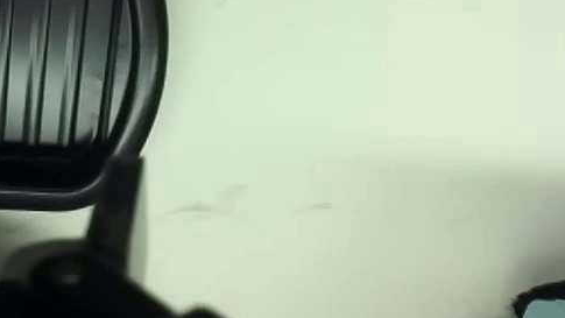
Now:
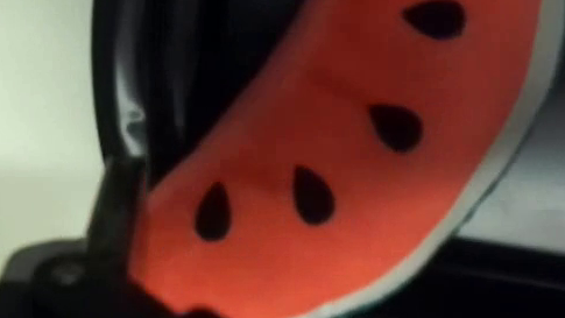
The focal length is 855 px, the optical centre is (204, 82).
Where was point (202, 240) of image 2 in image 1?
out of view
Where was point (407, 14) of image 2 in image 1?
out of view
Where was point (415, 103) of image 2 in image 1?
out of view
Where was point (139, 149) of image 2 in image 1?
out of view
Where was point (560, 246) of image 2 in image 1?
out of view
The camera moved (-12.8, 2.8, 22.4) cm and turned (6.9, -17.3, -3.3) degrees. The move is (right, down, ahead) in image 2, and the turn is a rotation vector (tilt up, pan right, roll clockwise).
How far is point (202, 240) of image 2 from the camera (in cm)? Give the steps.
In image 1: out of view, so can't triangulate
Depth by eye ≈ 16.8 cm
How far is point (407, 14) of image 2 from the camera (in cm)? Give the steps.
In image 1: out of view, so can't triangulate
Depth by eye ≈ 16.4 cm
